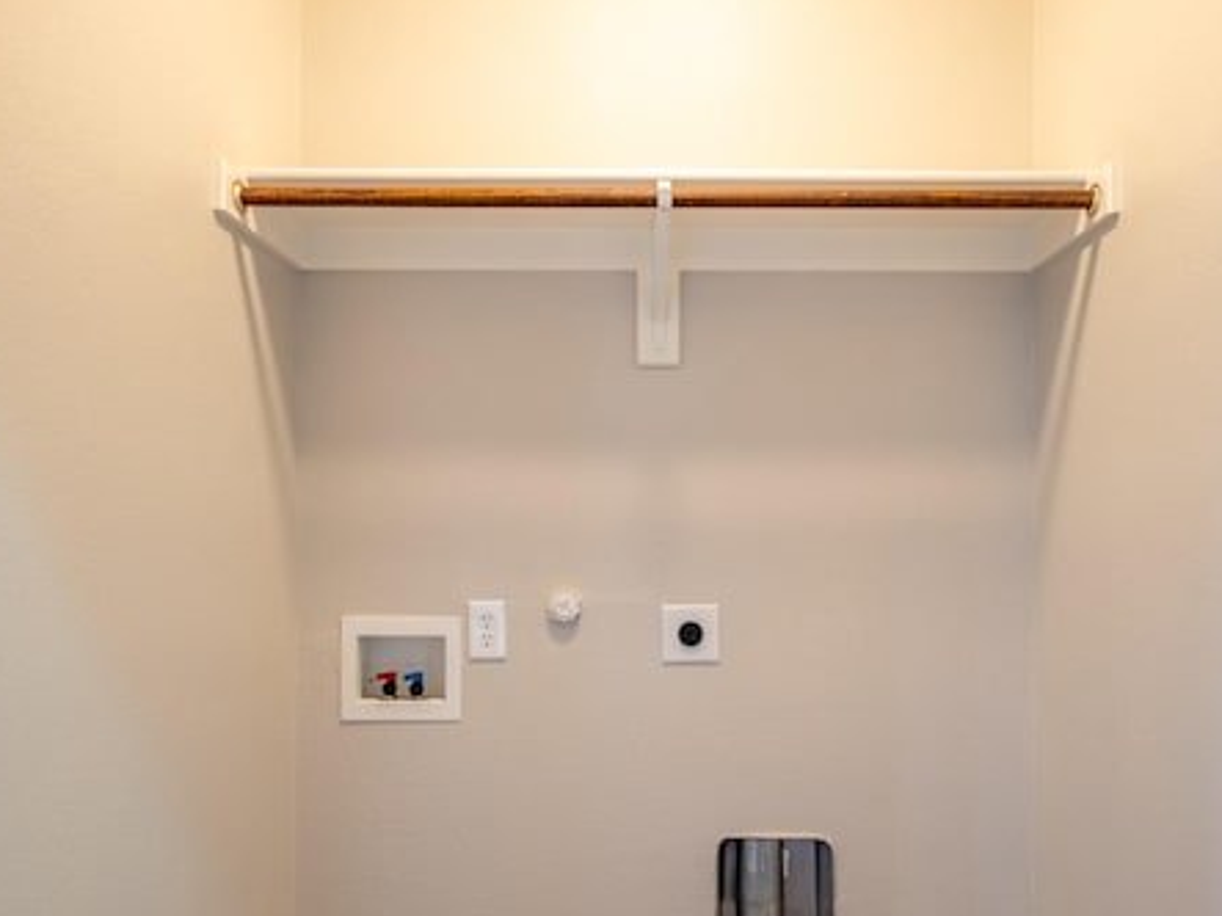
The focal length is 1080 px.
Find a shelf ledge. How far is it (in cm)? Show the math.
Pixel: (666, 224)
Endpoints: (219, 216), (1113, 224)
Span in pixels = √((1113 - 219)² + (224 - 216)²) = 894 px
True span ≈ 154.3 cm
Depth = focal length · true span / span in pixels = 1080 · 154.3 / 894 = 186.4 cm
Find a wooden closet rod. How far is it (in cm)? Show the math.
Pixel: (707, 200)
Endpoints: (235, 191), (1096, 200)
Span in pixels = √((1096 - 235)² + (200 - 191)²) = 861 px
True span ≈ 134.1 cm
Depth = focal length · true span / span in pixels = 1080 · 134.1 / 861 = 168.2 cm
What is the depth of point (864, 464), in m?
1.97
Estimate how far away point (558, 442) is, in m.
1.97
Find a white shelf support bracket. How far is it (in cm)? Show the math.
Pixel: (660, 293)
Endpoints: (657, 365), (663, 180)
Span in pixels = √((663 - 657)² + (365 - 180)²) = 185 px
True span ≈ 33.2 cm
Depth = focal length · true span / span in pixels = 1080 · 33.2 / 185 = 193.8 cm
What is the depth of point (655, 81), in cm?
196.3
